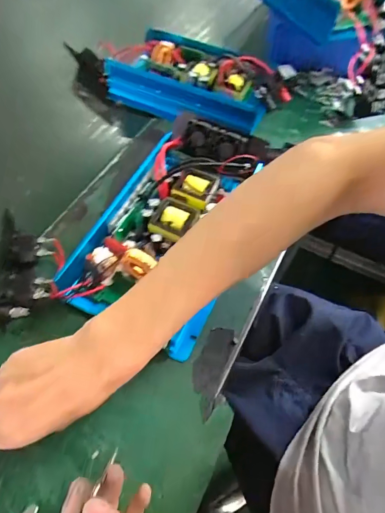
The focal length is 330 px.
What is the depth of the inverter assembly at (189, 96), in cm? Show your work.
Edges: (103, 63), (265, 109)
True size ≈ 28.3 cm
Apparent size = √((265 - 103)² + (109 - 63)²) = 168 px
Distance = focal length × true size / apparent size = 330 × 28.3 / 168 = 55.6 cm
